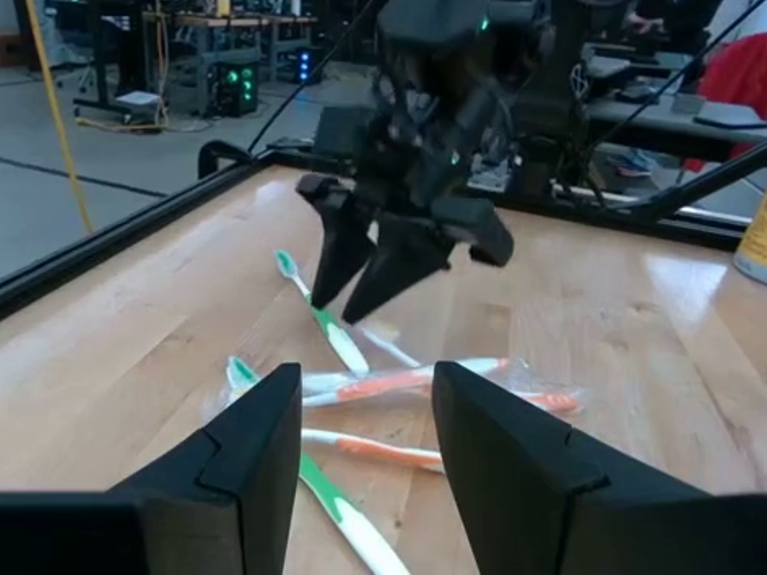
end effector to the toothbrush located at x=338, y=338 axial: 10in.
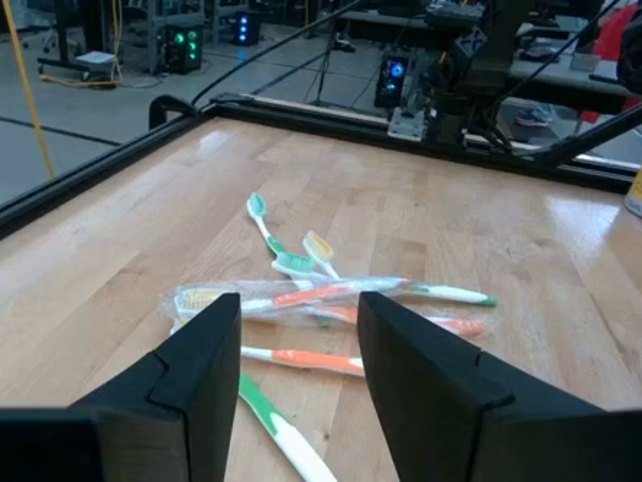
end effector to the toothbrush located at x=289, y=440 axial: 4in.
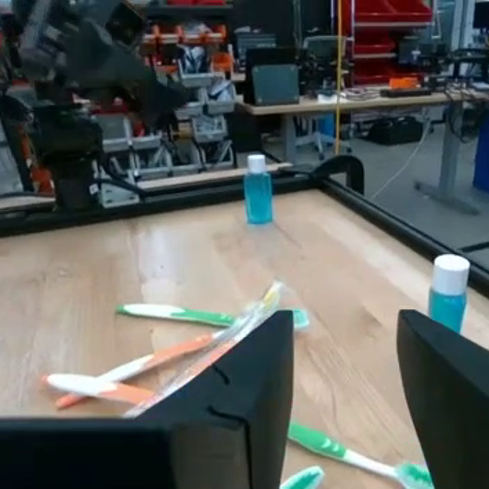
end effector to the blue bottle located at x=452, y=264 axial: 7in.
